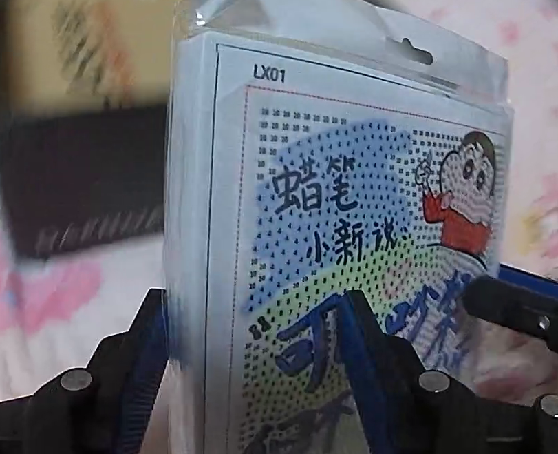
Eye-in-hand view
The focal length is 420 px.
the point at [314, 379]-the point at [2, 317] closer to camera: the point at [314, 379]
closest to lens, the point at [322, 277] or the point at [7, 348]: the point at [322, 277]
range to the point at [95, 320]: 0.196 m
range to the point at [425, 211]: 0.148 m
camera range to the point at [556, 38]: 0.406 m
